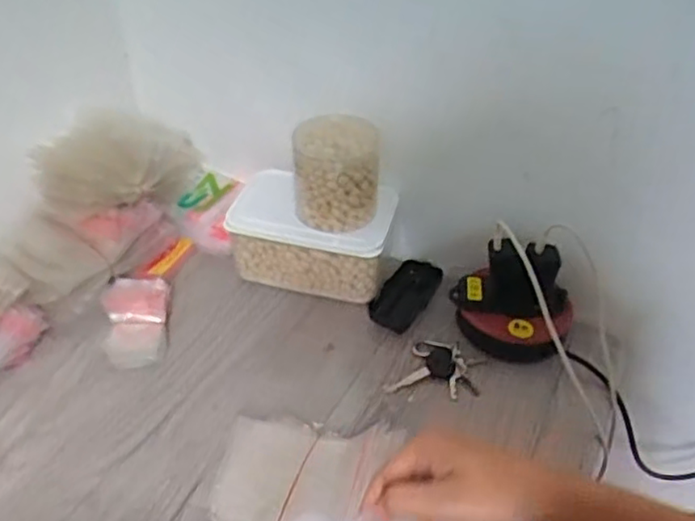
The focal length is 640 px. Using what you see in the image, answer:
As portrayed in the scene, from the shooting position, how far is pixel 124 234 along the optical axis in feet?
2.567

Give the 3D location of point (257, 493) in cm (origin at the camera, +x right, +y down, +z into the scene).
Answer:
(-7.6, 19.7, 53.9)

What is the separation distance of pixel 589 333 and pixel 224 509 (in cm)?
45.3

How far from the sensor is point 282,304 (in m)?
0.758

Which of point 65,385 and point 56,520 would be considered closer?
point 56,520

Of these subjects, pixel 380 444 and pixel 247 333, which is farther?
pixel 247 333

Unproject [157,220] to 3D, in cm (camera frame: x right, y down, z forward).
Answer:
(-24.3, -5.2, 80.6)

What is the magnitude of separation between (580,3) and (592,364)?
415 mm

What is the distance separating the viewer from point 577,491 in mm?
375

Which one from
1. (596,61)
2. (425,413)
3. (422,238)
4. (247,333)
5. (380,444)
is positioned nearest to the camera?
(596,61)

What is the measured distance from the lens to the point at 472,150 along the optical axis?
2.276 ft

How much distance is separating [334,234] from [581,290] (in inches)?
10.83

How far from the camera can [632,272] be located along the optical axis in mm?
674

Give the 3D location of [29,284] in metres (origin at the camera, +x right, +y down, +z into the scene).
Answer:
(-0.347, 0.027, 0.682)

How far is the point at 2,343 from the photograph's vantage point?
0.659 meters

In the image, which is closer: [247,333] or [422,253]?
[247,333]

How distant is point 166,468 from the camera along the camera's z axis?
1.943 feet

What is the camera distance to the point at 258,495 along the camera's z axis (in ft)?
1.765

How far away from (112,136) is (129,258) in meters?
0.151

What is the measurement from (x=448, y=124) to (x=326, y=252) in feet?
0.617

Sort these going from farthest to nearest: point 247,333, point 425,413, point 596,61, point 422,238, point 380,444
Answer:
point 422,238 > point 247,333 > point 425,413 > point 380,444 > point 596,61

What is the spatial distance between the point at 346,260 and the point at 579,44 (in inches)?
13.58

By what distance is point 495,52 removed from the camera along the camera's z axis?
1.698 feet
